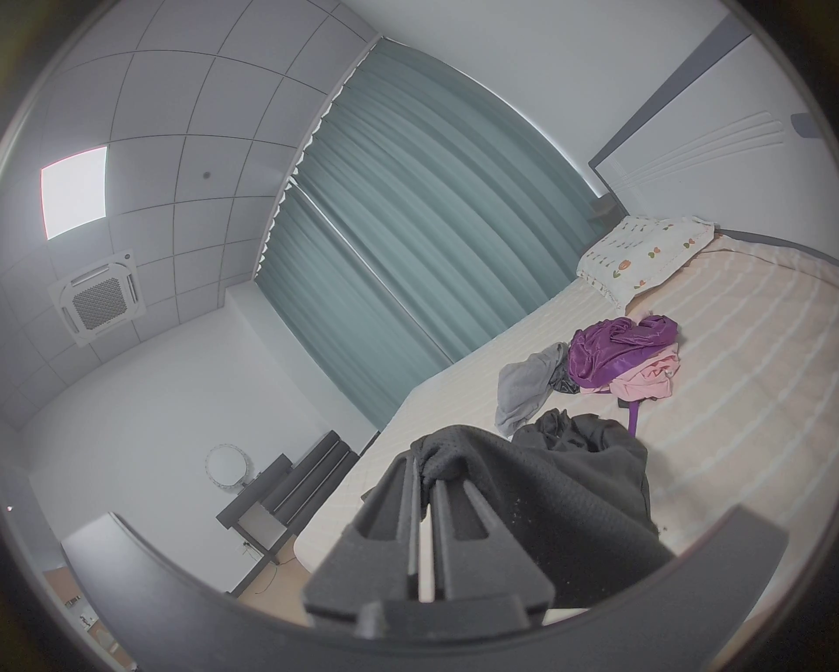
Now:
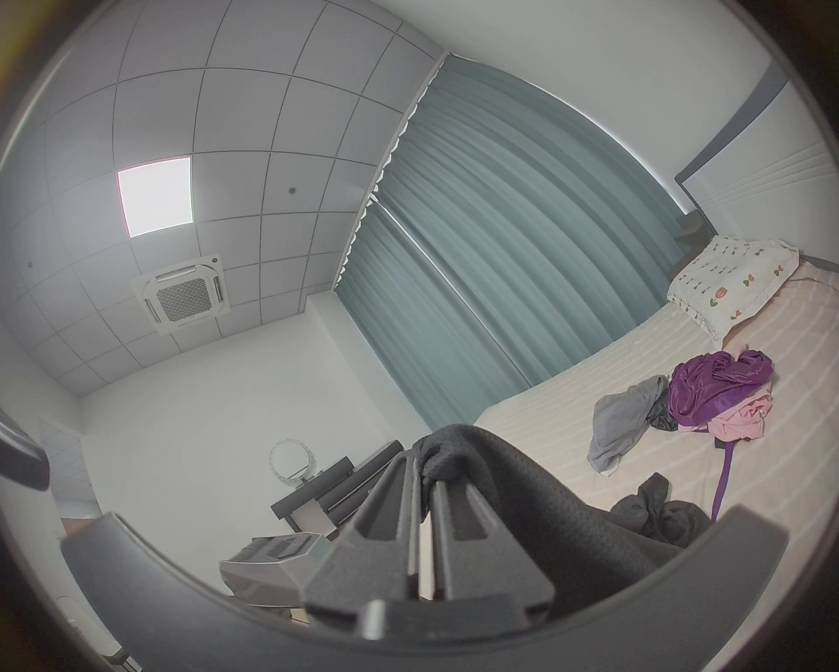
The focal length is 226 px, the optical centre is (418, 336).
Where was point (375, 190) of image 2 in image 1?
[294, 173]
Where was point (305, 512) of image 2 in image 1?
[252, 517]
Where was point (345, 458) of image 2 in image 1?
[282, 456]
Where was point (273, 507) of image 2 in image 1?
[218, 517]
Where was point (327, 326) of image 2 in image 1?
[249, 320]
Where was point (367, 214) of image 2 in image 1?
[286, 198]
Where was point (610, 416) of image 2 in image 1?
[512, 383]
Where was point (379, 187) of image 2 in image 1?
[299, 170]
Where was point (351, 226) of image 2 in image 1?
[269, 211]
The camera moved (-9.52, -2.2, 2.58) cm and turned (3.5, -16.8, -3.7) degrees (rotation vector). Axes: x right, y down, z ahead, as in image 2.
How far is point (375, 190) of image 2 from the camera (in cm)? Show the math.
Match in image 1: (294, 173)
Lens distortion: too large to triangulate
Depth by eye ≈ 224.2 cm
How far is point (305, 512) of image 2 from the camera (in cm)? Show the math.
Match in image 1: (252, 517)
Lens distortion: too large to triangulate
Depth by eye ≈ 184.7 cm
